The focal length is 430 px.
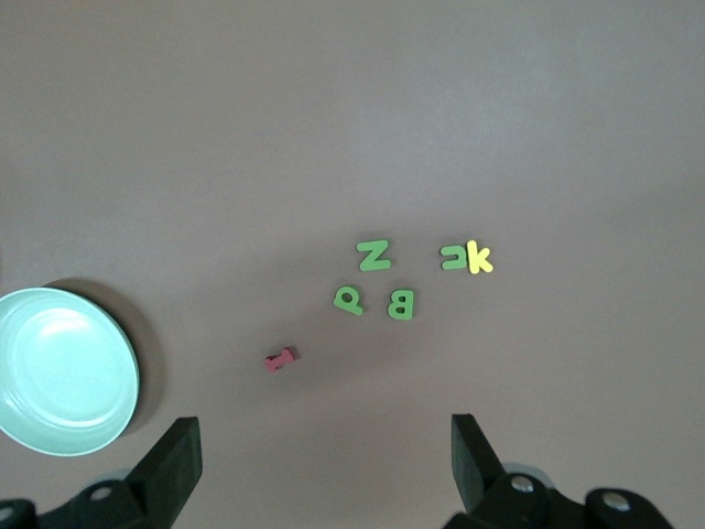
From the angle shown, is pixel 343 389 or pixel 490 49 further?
pixel 343 389

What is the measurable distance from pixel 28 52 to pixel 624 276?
0.643 meters

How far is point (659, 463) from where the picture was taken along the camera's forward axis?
17.76 inches

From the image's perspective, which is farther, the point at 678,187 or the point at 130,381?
the point at 130,381

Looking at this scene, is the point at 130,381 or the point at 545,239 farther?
the point at 130,381

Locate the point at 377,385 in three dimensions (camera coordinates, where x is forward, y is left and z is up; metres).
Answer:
(0.463, -0.024, -0.129)

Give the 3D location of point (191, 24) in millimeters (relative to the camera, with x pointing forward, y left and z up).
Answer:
(414, 160, 237)

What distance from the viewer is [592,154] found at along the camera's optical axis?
1.319 feet

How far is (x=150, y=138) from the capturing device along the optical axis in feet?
1.434

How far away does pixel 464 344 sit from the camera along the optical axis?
1.463 feet

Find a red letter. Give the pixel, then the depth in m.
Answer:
[280,359], 0.458 m

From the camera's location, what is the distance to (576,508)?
101mm

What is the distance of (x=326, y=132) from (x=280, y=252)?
0.130 m

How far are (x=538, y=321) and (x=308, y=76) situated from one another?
335 mm

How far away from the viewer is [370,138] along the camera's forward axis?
0.418 metres

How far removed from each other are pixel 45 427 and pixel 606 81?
706mm

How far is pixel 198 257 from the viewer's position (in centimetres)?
45.5

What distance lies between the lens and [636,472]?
17.92 inches

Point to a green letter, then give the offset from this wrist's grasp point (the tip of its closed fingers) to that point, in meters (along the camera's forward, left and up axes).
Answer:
[452,257], offset (0.266, -0.109, 0.069)
